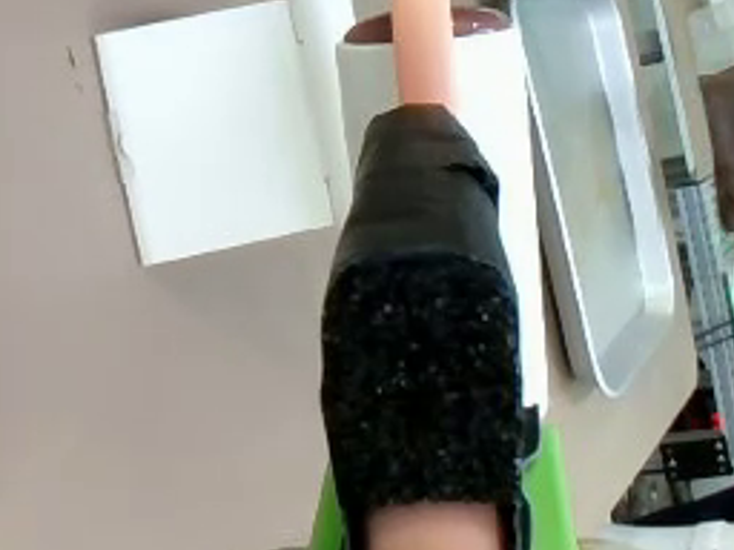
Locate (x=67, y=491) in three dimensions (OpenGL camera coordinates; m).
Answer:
(-0.117, -0.087, -0.394)

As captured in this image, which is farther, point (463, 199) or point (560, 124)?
point (560, 124)

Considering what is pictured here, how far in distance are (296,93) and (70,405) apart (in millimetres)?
161

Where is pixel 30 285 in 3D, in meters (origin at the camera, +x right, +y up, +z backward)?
(-0.130, -0.006, -0.390)

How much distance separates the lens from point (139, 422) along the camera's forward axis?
43.1 centimetres

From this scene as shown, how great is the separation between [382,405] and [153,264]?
0.360 meters

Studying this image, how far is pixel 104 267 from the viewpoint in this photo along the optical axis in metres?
0.425

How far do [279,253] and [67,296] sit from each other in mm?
147

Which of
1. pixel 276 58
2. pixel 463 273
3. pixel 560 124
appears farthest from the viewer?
pixel 560 124

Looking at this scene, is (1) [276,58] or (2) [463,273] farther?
(1) [276,58]

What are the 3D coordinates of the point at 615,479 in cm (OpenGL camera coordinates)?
(21.8, -18.4, -89.7)

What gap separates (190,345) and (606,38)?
69.9 cm

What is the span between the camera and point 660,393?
41.29 inches

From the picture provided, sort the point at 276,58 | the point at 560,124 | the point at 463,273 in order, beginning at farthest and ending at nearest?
the point at 560,124, the point at 276,58, the point at 463,273

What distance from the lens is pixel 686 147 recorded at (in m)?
2.010

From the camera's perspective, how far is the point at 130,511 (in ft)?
1.379

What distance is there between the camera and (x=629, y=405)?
95.4 centimetres

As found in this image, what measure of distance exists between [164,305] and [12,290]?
3.36 inches

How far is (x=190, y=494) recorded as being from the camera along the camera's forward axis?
453 millimetres

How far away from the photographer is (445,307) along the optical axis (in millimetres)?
93

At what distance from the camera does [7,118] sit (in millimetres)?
386

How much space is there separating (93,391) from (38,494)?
0.050 metres
